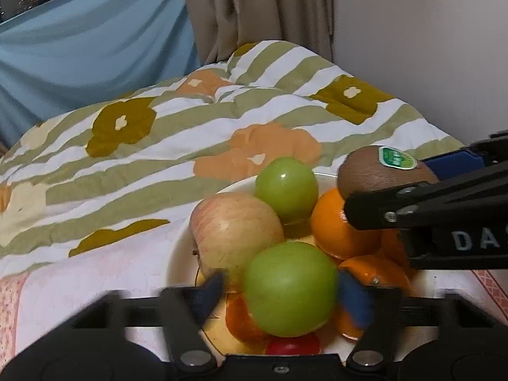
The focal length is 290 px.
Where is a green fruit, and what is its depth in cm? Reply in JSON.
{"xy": [289, 281], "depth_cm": 13.3}
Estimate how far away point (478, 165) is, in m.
0.133
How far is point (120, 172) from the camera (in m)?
0.642
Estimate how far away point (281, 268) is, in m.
0.137
